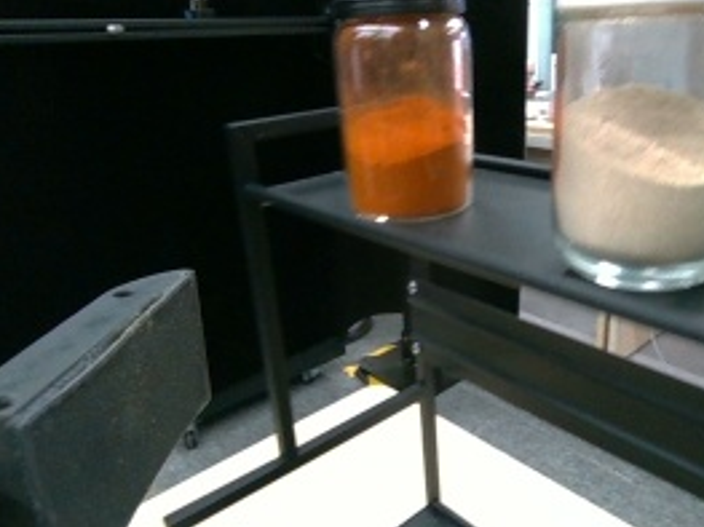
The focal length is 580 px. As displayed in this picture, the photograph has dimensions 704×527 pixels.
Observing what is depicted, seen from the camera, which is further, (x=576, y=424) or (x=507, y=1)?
(x=507, y=1)

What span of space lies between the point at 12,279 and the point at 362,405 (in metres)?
0.846

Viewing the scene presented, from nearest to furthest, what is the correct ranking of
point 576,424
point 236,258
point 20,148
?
1. point 576,424
2. point 20,148
3. point 236,258

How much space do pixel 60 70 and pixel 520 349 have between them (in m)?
1.108

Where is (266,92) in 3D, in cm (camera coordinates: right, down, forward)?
(-19.3, -39.7, 137.6)

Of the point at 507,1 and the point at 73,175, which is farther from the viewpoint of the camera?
the point at 507,1

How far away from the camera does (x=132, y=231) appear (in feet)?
4.207

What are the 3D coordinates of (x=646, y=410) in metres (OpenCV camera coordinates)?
(0.150, 0.075, 0.281)

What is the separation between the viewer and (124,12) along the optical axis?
3.951ft

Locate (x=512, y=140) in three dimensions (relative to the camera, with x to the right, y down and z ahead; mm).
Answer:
(460, -352, 1610)

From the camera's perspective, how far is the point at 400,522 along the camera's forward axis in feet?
1.612

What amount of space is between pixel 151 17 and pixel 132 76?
13.2 centimetres

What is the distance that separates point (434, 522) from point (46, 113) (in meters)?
1.042

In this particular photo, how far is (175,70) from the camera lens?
1.262 m

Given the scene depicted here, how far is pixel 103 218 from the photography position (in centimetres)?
124.3

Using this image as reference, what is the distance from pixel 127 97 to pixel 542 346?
1.114 metres

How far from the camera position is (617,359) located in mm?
288

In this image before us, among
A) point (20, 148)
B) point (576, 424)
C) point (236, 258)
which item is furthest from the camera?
point (236, 258)

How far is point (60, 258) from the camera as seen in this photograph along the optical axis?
1218 millimetres

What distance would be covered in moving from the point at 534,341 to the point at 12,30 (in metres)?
1.139

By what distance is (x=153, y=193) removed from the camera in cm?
128.8

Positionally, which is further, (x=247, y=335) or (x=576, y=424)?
(x=247, y=335)

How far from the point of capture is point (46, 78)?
1.138 m
